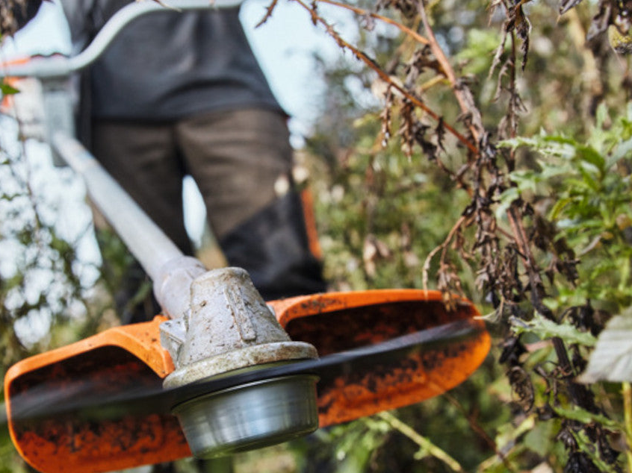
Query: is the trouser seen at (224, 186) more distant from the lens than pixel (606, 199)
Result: yes
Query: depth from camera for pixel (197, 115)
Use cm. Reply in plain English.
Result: In this image, the depth of pixel (197, 115) is roughly 188.2 cm.
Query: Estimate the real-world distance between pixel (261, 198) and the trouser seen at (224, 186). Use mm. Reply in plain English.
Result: The 3D distance between pixel (261, 198) and the trouser seen at (224, 186) comes to 77 mm.
